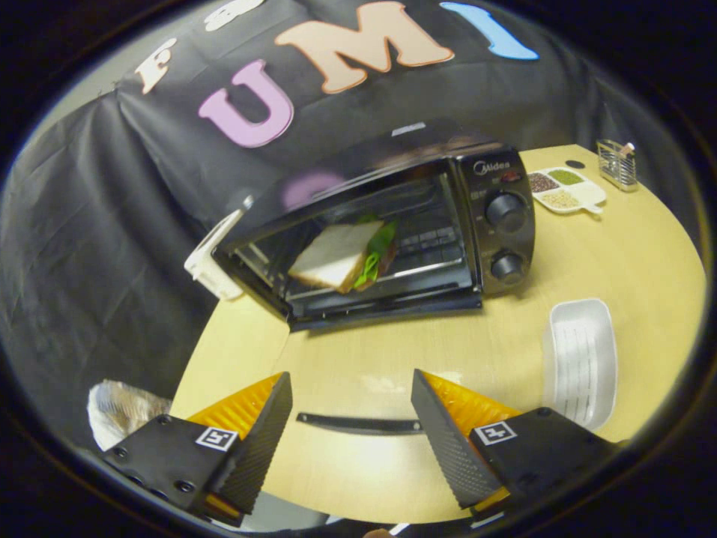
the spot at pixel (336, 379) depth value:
273 millimeters.
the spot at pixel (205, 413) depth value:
74 millimeters.
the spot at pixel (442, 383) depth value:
115 millimeters.
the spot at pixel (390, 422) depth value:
202 millimeters.
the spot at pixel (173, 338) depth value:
602 millimeters.
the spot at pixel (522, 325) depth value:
214 millimeters.
